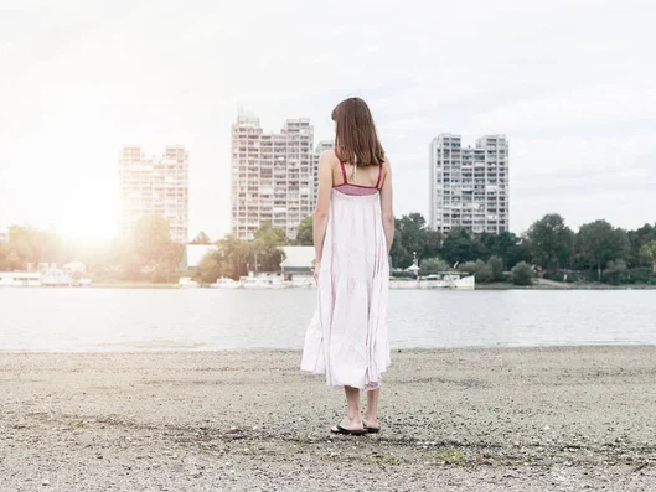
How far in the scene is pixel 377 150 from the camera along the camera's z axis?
639cm

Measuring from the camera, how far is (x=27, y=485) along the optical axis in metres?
4.71

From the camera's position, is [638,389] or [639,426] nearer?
[639,426]

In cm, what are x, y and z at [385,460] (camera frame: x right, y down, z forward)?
(39, 145, 547)

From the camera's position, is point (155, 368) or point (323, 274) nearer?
point (323, 274)

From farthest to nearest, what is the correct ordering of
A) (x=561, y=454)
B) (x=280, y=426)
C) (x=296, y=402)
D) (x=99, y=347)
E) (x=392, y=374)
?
(x=99, y=347), (x=392, y=374), (x=296, y=402), (x=280, y=426), (x=561, y=454)

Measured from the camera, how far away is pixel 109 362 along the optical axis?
45.9 feet

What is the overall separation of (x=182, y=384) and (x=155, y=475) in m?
5.13

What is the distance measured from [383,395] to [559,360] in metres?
6.80

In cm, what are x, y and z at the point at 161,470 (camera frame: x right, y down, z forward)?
(-105, 142, 508)

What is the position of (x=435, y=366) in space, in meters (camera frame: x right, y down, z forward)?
(1.77, 1.97, 13.25)

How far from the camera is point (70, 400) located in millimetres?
8352

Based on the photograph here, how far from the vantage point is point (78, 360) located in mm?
14610

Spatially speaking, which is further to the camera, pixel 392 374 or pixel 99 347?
pixel 99 347

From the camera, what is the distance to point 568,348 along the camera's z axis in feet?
61.9

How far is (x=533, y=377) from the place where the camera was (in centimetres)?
1136

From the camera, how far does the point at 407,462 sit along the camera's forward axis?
5397 mm

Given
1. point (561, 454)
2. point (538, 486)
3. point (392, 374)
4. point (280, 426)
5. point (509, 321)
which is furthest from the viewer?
point (509, 321)

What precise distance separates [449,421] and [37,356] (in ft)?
35.2

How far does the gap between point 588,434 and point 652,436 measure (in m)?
0.49

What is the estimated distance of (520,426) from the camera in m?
6.92

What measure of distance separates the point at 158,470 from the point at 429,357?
1080cm

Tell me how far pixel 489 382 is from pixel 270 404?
11.9 feet
